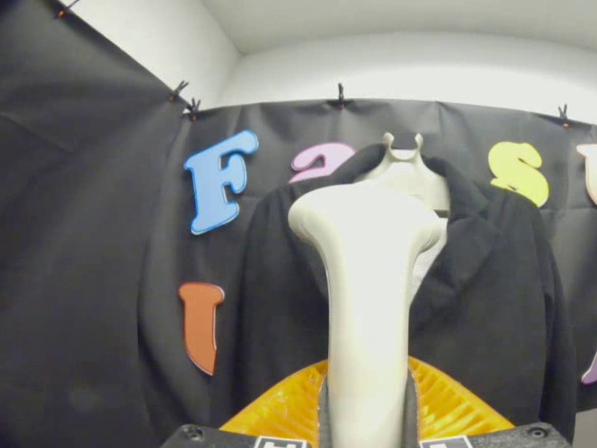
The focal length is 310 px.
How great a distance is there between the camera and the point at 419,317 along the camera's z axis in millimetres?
287

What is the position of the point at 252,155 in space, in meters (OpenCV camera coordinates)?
(-0.150, -0.241, 0.927)

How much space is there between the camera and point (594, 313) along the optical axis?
52.3 centimetres

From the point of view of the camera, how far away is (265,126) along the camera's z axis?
3.211 ft

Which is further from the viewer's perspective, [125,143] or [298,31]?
[298,31]

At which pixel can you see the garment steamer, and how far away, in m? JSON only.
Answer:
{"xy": [365, 308], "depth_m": 0.120}

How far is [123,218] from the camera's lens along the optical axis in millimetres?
743

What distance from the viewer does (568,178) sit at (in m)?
0.667

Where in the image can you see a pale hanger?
(411, 165)

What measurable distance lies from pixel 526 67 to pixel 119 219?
1.790m

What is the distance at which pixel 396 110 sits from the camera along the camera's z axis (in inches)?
36.43

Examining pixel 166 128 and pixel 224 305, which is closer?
pixel 224 305

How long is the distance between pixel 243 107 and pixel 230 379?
3.266 ft

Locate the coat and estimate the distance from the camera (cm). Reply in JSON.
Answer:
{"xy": [487, 299], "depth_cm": 28.5}

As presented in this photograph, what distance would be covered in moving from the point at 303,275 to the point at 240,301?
0.100m

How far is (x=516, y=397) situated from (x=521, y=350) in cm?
6.6

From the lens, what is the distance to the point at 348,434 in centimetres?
8.3

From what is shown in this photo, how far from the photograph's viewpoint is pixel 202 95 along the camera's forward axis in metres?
1.607

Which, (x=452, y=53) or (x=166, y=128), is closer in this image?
(x=166, y=128)

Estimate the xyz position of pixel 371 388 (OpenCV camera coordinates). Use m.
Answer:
(0.023, 0.069, 0.095)
